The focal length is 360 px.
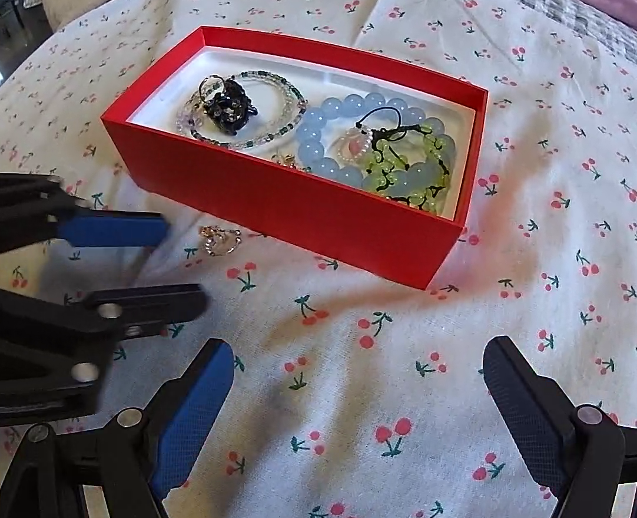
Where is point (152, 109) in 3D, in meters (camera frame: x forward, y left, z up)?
(0.174, 0.094, 0.081)

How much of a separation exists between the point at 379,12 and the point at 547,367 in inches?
11.64

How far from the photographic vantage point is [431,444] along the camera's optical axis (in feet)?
0.424

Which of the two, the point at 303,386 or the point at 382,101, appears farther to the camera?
the point at 382,101

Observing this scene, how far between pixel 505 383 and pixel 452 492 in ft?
0.220

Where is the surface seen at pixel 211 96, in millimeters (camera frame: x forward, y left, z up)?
(180, 61, 87)

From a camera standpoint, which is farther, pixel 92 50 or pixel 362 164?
pixel 92 50

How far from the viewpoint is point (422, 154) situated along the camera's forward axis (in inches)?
5.94

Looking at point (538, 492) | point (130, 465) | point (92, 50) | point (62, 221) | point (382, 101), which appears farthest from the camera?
point (92, 50)

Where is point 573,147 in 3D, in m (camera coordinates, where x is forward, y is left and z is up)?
(0.186, -0.164, 0.073)

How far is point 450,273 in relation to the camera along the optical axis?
0.548 ft

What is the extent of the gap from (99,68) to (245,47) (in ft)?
0.627

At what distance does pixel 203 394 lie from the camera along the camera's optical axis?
0.306 feet

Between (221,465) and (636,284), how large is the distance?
23.5 centimetres

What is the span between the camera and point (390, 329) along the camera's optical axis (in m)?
0.154

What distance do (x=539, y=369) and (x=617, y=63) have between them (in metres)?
0.296

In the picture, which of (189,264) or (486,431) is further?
(189,264)

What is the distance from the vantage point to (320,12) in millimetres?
274

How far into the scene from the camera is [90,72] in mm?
266

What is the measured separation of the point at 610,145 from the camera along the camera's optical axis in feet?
0.614

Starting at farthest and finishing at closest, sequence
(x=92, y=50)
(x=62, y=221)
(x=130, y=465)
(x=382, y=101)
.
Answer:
(x=92, y=50) > (x=382, y=101) > (x=62, y=221) > (x=130, y=465)

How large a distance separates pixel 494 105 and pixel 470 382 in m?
0.185

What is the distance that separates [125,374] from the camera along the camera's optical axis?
0.149 m
